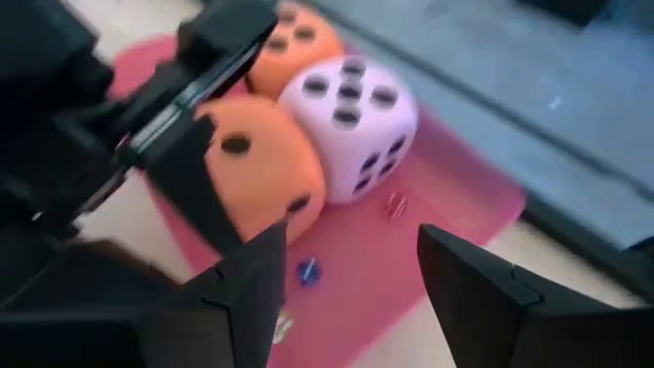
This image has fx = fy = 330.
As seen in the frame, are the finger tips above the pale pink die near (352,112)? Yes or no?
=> No.
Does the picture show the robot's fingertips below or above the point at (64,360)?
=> Above.
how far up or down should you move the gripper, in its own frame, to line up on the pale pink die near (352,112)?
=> Up 2.4 centimetres.
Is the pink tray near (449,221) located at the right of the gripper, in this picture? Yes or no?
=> Yes.
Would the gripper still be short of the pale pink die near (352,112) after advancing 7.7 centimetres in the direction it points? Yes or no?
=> Yes.
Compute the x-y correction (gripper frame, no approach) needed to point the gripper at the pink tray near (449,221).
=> Right 8.8 centimetres / down 6.6 centimetres.
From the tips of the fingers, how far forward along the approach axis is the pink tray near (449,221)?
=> 14.2 centimetres.
